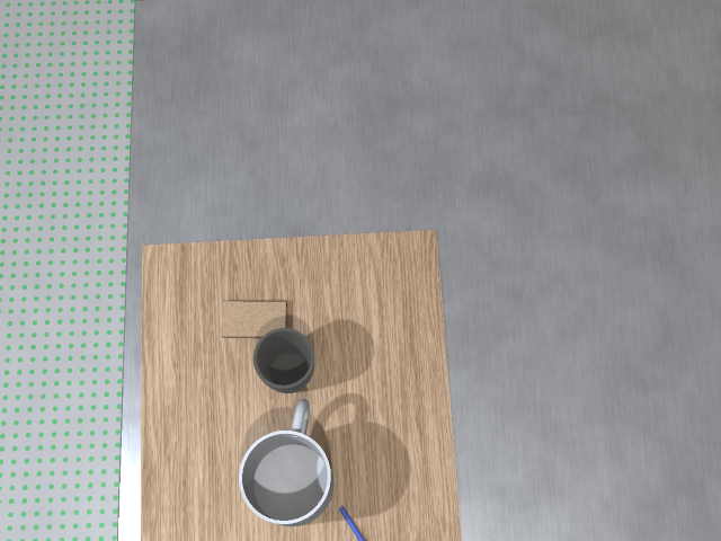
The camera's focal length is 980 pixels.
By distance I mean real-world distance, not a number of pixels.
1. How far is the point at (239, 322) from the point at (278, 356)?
about 5 cm
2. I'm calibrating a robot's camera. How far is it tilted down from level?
about 74 degrees
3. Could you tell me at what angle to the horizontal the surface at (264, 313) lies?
about 0 degrees
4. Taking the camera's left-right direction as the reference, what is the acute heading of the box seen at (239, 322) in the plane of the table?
about 1 degree
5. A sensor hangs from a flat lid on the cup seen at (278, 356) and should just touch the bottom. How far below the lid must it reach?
about 8 cm
